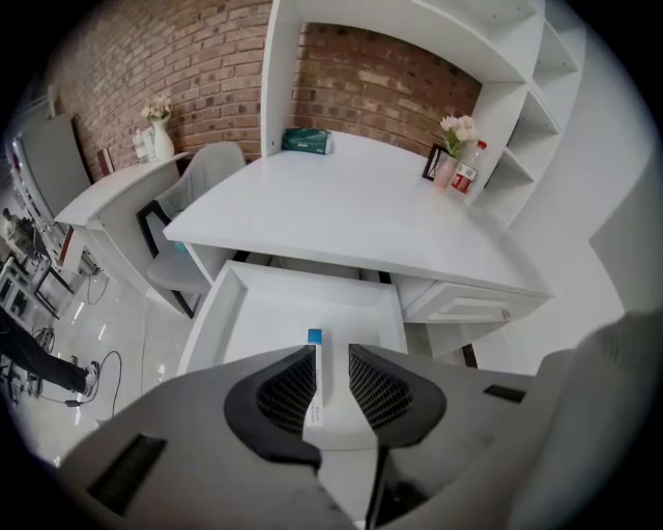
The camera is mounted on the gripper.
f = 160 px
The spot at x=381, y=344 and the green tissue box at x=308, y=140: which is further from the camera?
I'd go with the green tissue box at x=308, y=140.
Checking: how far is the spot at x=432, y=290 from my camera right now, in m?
Estimated at 0.22 metres.
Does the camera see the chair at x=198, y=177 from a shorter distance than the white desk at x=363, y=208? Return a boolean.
False
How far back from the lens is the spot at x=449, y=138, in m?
Close to 0.40 metres.
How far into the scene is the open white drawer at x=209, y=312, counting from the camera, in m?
Somewhere near 0.22 metres.
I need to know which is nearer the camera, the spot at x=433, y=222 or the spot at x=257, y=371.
The spot at x=257, y=371, it seems.
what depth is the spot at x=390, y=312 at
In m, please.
0.28 metres.
